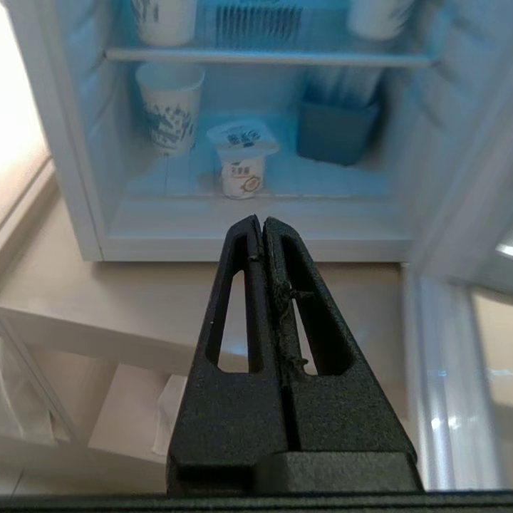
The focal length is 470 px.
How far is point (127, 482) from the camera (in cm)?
102.4
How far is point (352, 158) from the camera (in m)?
0.538
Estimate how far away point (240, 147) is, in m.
0.470
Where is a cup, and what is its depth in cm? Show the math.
Position in the image: (172, 27)
Edge pixels: (136, 23), (195, 23)
Span in the image = 195 - 136 = 59 px
True span: about 5.2 cm
Depth = focal length * true span / span in the image = 470 * 5.2 / 59 = 41.4 cm
